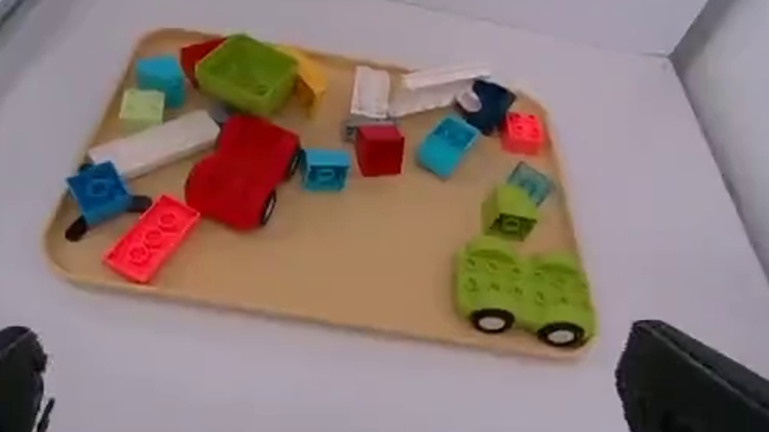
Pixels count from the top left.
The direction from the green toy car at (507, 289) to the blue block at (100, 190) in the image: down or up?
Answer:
Up
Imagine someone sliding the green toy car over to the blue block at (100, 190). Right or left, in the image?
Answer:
Left
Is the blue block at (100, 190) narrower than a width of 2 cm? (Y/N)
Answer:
N
